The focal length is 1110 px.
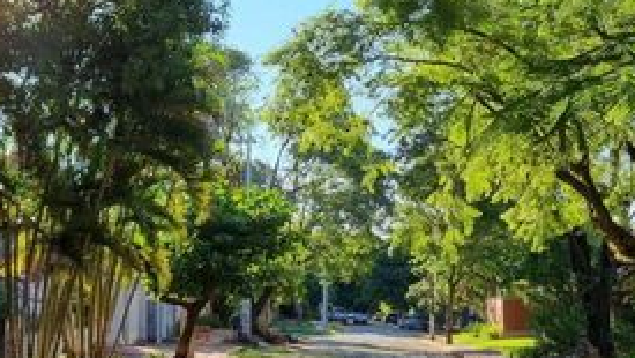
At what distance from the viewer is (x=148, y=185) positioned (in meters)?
19.9

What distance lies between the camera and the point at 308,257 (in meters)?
49.7

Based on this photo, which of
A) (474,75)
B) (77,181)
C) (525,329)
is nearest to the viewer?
(474,75)

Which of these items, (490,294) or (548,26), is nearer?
(548,26)

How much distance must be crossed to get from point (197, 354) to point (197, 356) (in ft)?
6.79

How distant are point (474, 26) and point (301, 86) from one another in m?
9.68

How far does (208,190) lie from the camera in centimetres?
2115

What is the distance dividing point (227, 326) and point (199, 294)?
29.6 m

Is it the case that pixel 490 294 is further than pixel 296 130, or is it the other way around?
pixel 490 294

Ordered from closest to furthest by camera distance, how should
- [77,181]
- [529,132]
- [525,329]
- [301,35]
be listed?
[529,132], [301,35], [77,181], [525,329]

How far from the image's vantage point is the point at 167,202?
845 inches

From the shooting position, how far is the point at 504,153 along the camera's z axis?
37.9ft

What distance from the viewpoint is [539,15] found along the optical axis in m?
8.29

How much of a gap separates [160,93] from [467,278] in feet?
118

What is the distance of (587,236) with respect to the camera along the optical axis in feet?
112

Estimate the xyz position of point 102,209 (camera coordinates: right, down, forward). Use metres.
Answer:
(-3.57, 0.50, 18.47)

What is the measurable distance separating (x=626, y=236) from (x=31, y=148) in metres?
9.94

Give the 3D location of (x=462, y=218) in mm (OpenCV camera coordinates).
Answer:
(2902, 776, 22425)

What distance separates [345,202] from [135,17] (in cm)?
3799

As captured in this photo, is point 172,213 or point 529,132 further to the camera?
point 172,213

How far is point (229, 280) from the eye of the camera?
97.0 feet

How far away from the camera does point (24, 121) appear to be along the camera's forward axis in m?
16.2

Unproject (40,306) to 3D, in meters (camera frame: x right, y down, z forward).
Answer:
(-4.49, 2.05, 18.09)
